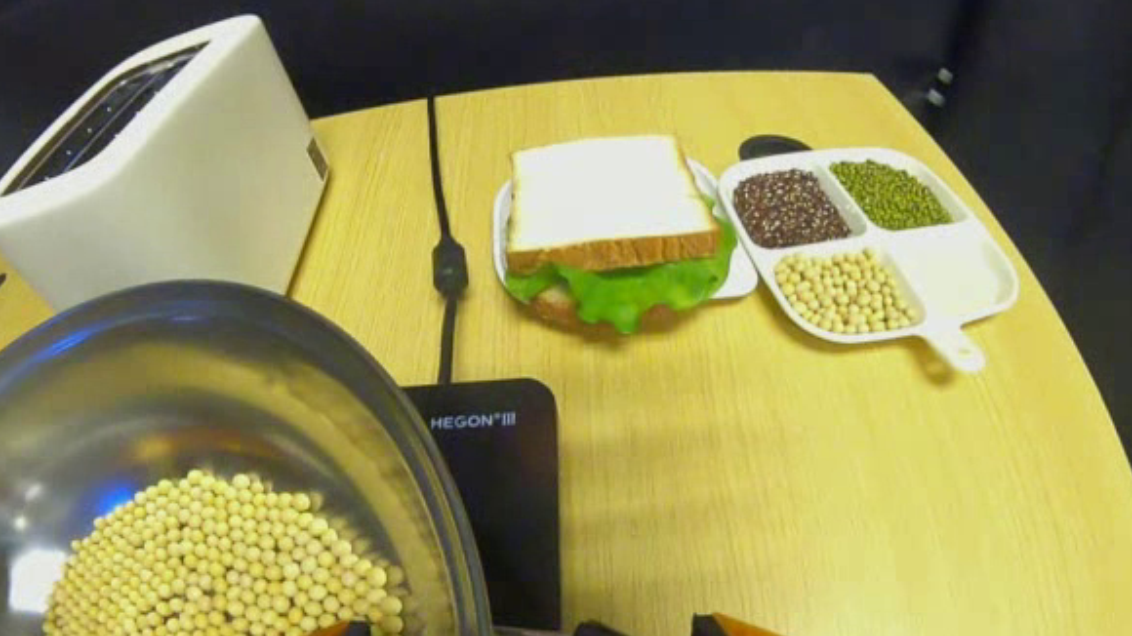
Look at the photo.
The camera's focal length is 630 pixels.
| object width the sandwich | 4.4 inches |
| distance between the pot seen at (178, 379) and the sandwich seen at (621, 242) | 8.1 inches |
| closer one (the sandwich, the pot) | the pot |
